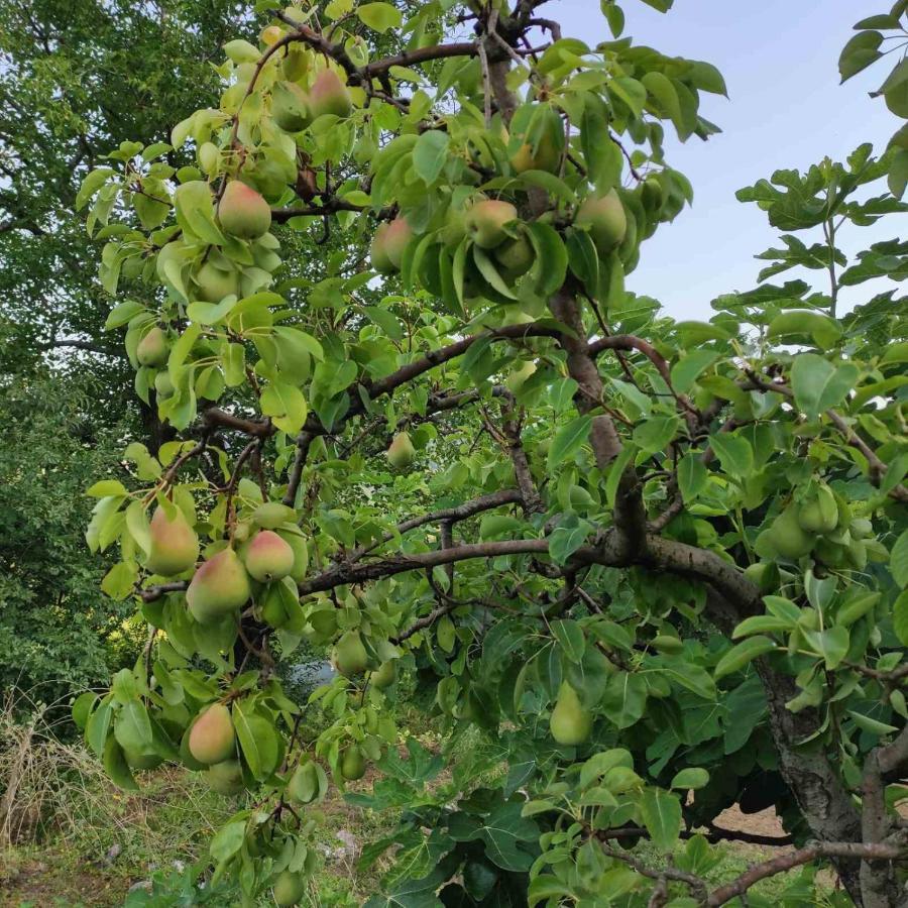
- Estimate the distance between the camera and the green leaf at [820, 382]. Measure in m.
- approximately 1.07 meters
- Camera distance of the cluster of pears at [228, 562]? Measure in m.
- approximately 1.26 meters
- Is the surface at [535, 244] less than 2.2 meters from the camera? (yes/no)
- yes
- How far is the cluster of pears at [228, 562] located from the unripe pear at [218, 587]? Measure in m.
- approximately 0.03 meters
- How far does the surface at [465, 168] lie from the point of view of this shot? Measure in m.
- approximately 1.17 meters
- Give the depth of the unripe pear at [218, 587] relative to the camera. Measure in m.
- approximately 1.25 meters
- How far is the surface at [797, 532] away from the green leaf at [820, 382]? Measure in m.
- approximately 0.31 meters
- the depth at the surface at [797, 532]? Measure in m.
- approximately 1.33 meters
